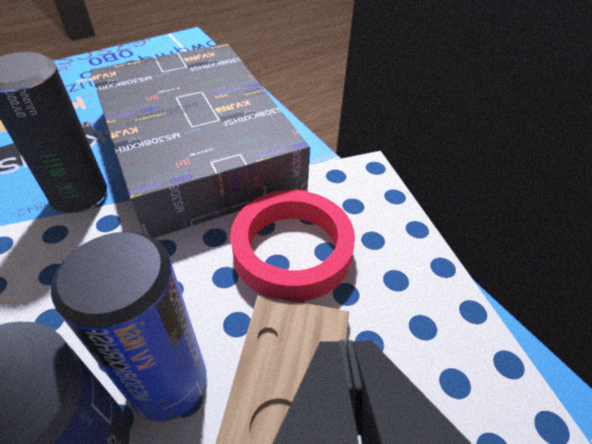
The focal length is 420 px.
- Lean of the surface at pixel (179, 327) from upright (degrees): 0
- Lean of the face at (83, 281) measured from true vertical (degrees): 90
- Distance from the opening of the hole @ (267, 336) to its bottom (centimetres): 0.3
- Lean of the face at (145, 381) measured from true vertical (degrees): 0
